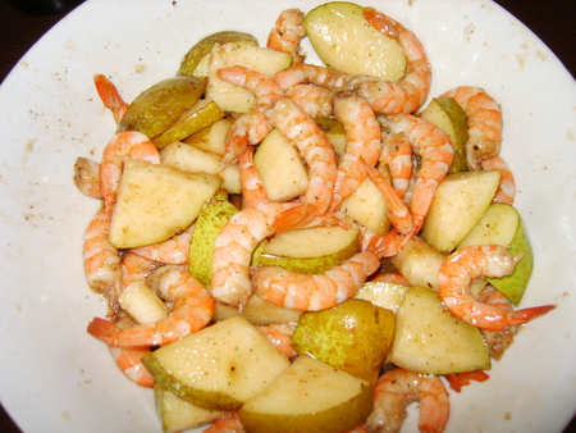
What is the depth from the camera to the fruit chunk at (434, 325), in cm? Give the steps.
Edges: (389, 355), (489, 355)
Actual size across the view ≈ 4.4 cm
Apparent size = 489 − 389 = 100 px
Focal length ≈ 580 px
Depth = focal length × actual size / apparent size = 580 × 4.4 / 100 = 25.5 cm
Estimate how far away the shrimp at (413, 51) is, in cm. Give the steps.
Edges: (383, 13), (379, 112)
Actual size across the view ≈ 5.4 cm
Apparent size = √((383 − 379)² + (112 − 13)²) = 99 px
Depth = focal length × actual size / apparent size = 580 × 5.4 / 99 = 31.6 cm
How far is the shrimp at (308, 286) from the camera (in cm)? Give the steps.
Edges: (252, 284), (380, 265)
Actual size across the view ≈ 5.6 cm
Apparent size = √((380 − 252)² + (284 − 265)²) = 129 px
Depth = focal length × actual size / apparent size = 580 × 5.6 / 129 = 25.2 cm
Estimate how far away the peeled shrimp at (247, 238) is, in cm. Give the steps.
Edges: (266, 202), (216, 300)
Actual size across the view ≈ 4.9 cm
Apparent size = √((266 − 216)² + (300 − 202)²) = 110 px
Depth = focal length × actual size / apparent size = 580 × 4.9 / 110 = 25.8 cm
